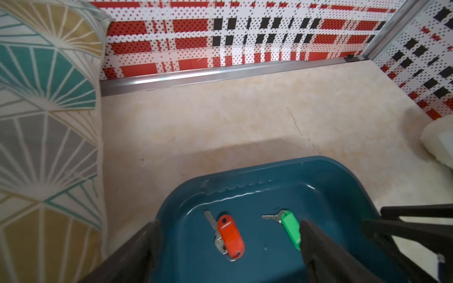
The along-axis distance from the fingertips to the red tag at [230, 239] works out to 63 mm.
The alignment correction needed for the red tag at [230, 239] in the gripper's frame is 2 mm right and 106 mm down.
